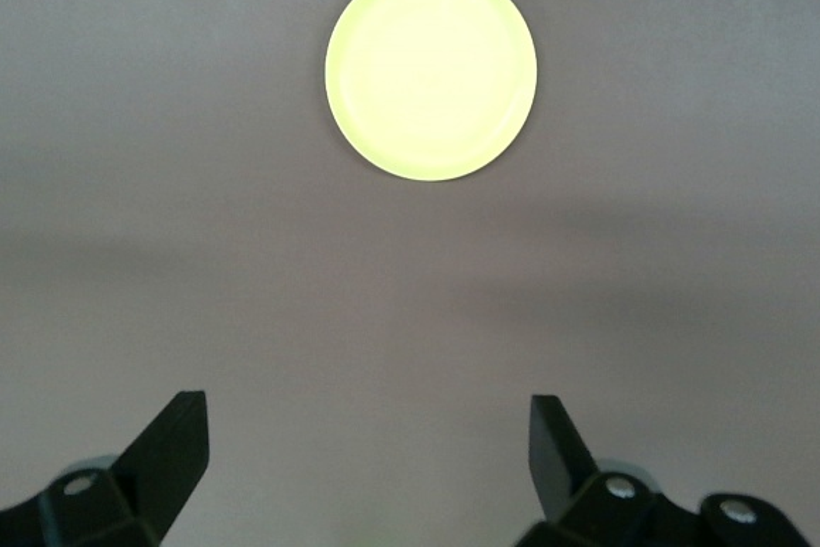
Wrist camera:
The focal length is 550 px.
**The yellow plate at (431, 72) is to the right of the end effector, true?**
Yes.

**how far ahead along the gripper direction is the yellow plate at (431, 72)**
34.8cm.

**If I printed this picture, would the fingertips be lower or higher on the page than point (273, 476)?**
Higher.

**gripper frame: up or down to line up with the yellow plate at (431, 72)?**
Up.

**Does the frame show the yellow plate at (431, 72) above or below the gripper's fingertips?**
Above.

